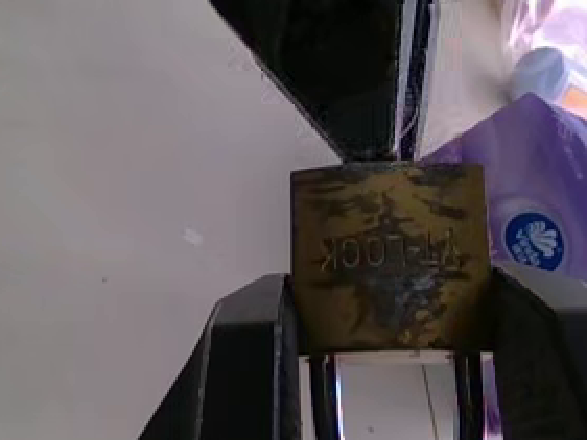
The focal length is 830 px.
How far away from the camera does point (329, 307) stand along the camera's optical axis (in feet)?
0.321

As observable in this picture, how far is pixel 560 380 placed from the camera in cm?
7.2

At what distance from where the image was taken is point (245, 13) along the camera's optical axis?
0.114 m

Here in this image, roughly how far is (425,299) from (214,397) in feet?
0.117

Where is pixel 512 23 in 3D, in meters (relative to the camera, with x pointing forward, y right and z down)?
(0.410, 0.107, -0.096)

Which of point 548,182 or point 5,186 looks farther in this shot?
point 548,182

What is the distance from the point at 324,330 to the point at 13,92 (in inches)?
6.41

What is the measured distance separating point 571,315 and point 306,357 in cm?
3.3

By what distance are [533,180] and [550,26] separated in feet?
0.555

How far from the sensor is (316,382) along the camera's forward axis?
10.1 cm

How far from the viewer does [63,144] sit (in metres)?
0.233

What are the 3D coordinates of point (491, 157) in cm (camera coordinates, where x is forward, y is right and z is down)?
(30.0, 7.1, -2.2)

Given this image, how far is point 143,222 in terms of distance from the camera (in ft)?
0.787

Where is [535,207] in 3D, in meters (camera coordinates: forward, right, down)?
(0.284, 0.083, -0.004)

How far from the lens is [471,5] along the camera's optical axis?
42.0 centimetres

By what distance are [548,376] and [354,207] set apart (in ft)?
0.113

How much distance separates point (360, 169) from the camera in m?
0.103

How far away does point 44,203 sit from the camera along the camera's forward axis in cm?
22.4
